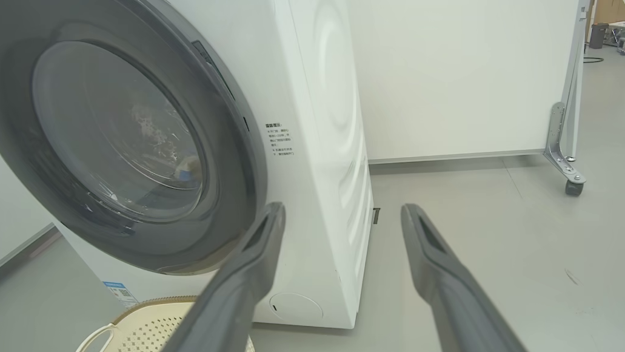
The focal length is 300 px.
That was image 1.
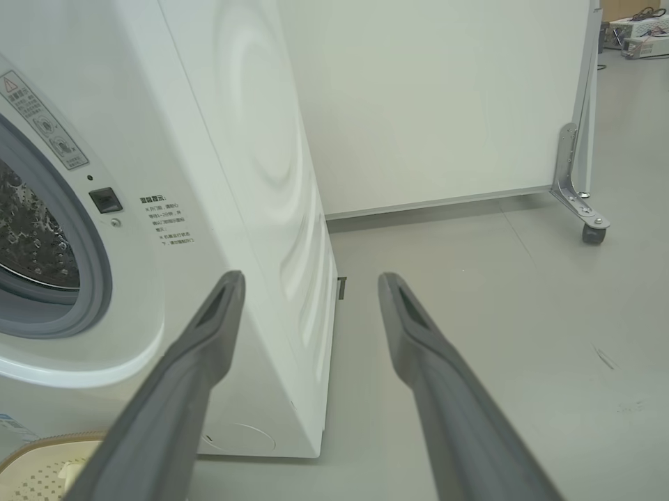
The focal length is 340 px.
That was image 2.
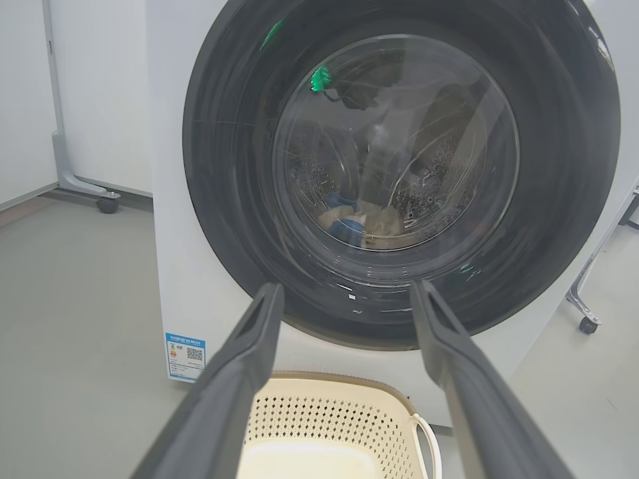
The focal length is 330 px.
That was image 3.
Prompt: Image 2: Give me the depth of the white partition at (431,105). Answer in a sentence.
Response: The camera is 0.744 m from the white partition at (431,105).

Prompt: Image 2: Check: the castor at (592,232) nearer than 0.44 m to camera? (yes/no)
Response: no

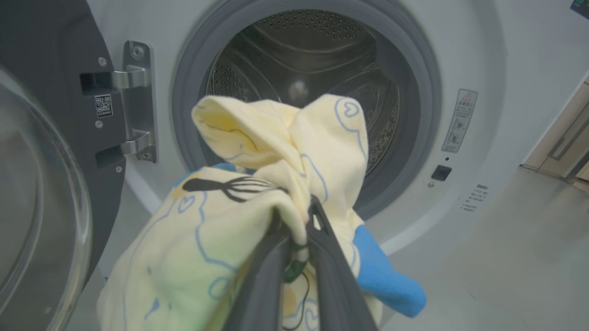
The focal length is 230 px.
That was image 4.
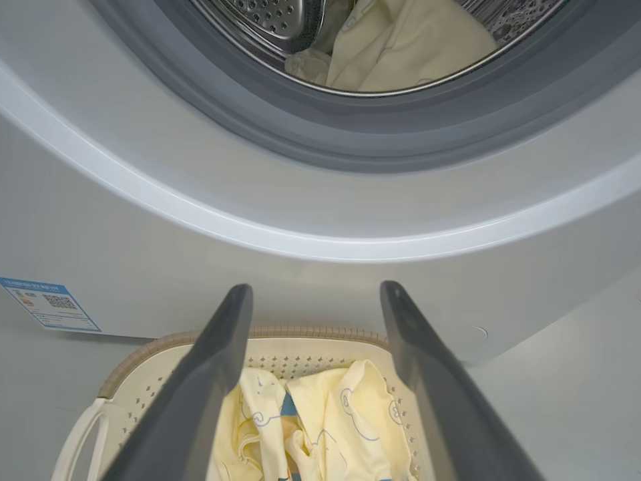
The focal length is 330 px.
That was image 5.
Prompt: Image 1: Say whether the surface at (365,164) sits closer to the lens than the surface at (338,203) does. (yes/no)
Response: no

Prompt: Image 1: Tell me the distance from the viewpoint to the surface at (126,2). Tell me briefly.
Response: Maybe 0.303 m.

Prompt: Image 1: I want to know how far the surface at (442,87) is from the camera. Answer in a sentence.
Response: It's 0.827 m away.

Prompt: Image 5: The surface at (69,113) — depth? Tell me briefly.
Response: Estimated at 0.137 m.

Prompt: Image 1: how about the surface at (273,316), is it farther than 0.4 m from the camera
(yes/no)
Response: yes

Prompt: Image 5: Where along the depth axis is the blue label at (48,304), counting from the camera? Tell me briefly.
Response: 0.221 m from the camera.

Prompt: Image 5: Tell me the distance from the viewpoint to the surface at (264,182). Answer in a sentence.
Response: It's about 0.184 m away.

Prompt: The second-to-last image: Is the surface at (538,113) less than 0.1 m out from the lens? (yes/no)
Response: no

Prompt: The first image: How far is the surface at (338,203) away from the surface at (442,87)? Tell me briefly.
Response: 0.556 m or so.

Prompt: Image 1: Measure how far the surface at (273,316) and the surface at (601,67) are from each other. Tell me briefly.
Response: roughly 2.198 m

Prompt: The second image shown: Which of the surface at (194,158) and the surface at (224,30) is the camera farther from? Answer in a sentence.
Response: The surface at (224,30) is the farther one.

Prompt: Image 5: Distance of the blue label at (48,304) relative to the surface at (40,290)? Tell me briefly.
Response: Around 0.020 m.

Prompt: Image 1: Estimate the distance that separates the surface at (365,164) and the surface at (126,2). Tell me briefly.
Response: Roughly 0.593 m in a straight line.

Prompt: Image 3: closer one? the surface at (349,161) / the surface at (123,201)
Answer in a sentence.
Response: The surface at (349,161) is closest.

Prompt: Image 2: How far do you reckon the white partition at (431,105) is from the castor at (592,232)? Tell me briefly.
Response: Approximately 0.430 m.

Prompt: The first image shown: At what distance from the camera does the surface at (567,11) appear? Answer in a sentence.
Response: The surface at (567,11) sits about 0.688 m away.

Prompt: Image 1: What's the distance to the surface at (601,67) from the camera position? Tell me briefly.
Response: Roughly 1.585 m from the viewpoint.

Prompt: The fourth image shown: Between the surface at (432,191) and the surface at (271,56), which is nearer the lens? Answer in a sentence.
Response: The surface at (432,191) is closer to the camera.

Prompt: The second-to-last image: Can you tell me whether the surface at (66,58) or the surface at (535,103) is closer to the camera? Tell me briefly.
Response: The surface at (66,58), it seems.

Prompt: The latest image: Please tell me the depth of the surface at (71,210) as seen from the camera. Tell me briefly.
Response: About 0.161 m from the camera.

